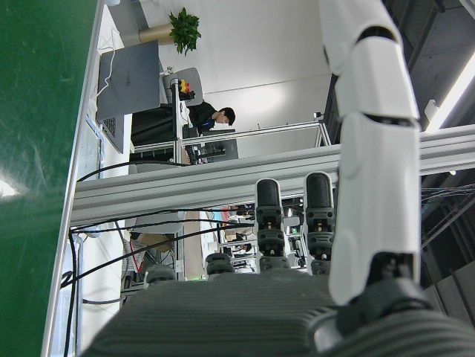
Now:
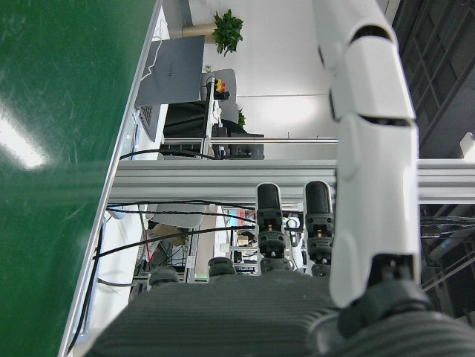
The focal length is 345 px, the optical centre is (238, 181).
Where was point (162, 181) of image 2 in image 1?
[128, 195]
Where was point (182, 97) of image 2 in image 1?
[144, 104]
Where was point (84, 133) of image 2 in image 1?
[32, 164]
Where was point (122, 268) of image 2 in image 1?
[108, 284]
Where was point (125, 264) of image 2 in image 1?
[111, 280]
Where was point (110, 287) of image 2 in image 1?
[98, 306]
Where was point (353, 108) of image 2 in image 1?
moved
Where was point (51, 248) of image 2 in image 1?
[12, 285]
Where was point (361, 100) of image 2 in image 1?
moved
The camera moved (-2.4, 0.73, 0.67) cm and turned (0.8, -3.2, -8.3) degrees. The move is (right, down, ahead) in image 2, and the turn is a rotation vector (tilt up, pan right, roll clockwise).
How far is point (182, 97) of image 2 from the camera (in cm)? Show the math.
Same point in image 1: (144, 104)
Lens distortion: small
With the camera's turn undone = (144, 104) rotated by (-0.8, 3.2, 8.3) degrees = (176, 99)
Parallax in x = 176 - 182 = -6 px, too small to triangulate
Estimated depth ≈ 116.3 cm
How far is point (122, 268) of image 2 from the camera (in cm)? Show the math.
Same point in image 1: (108, 284)
Lens distortion: small
With the camera's turn undone = (108, 284) rotated by (-0.8, 3.2, 8.3) degrees = (116, 269)
Parallax in x = 116 - 122 = -6 px, too small to triangulate
Estimated depth ≈ 109.2 cm
